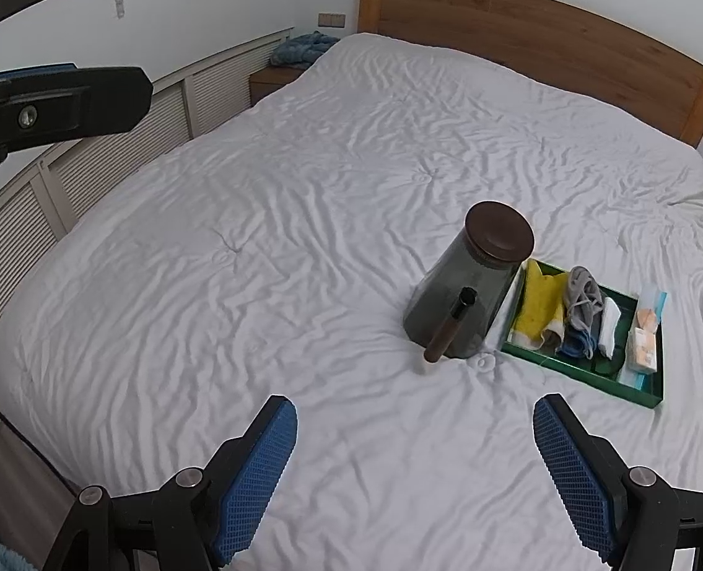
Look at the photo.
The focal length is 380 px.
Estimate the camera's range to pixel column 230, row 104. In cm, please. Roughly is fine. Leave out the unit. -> 179
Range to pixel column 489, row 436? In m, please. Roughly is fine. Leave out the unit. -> 0.45
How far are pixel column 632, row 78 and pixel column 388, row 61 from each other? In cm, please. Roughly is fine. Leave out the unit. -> 108
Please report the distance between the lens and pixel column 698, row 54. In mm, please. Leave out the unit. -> 947
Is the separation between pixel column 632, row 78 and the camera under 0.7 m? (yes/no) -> no
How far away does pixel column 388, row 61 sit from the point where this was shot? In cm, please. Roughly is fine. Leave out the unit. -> 133
